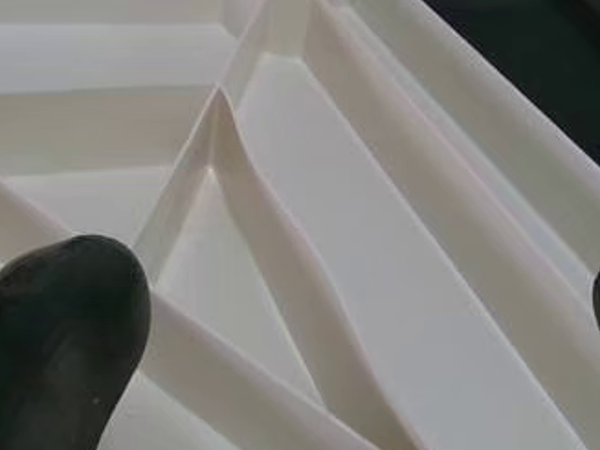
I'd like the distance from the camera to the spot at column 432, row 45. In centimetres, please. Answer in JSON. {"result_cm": 32.6}
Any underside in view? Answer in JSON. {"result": true}
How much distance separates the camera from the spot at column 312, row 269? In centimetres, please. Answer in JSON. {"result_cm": 20.7}
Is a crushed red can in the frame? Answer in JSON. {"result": false}
